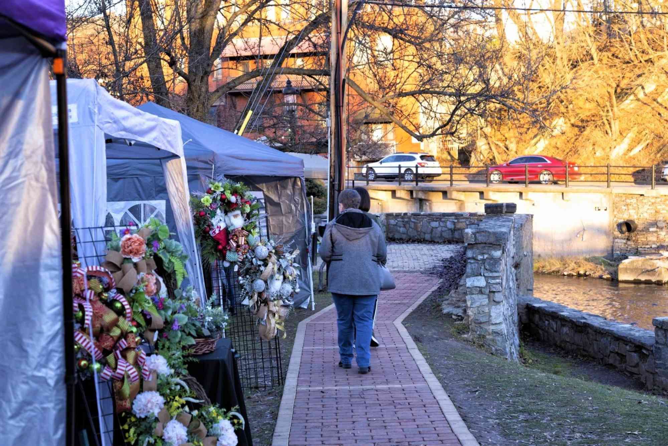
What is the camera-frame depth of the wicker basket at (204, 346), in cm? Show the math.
Opposite edges: (187, 349), (216, 346)
True size across the line of sight ≈ 16.9 cm
Apparent size = √((216 − 187)² + (349 − 346)²) = 29 px
Focal length ≈ 730 px
Distance from the camera = focal length × true size / apparent size = 730 × 16.9 / 29 = 425.4 cm
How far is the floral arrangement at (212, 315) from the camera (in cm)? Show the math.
Opposite edges: (197, 298), (197, 337)
True size across the line of sight ≈ 24.7 cm
Apparent size = 337 − 298 = 39 px
Distance from the camera = focal length × true size / apparent size = 730 × 24.7 / 39 = 462.3 cm
